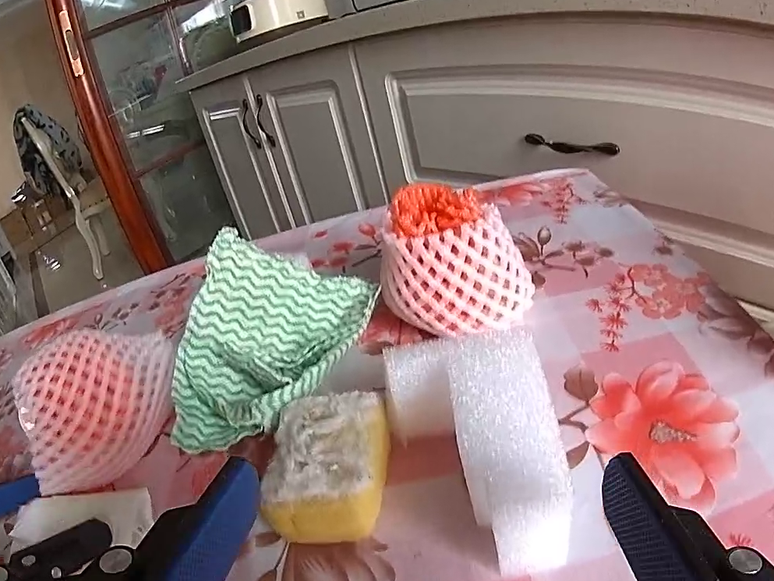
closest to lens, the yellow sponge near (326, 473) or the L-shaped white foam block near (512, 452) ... the L-shaped white foam block
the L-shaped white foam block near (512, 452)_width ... 3 centimetres
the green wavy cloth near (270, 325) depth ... 25 centimetres
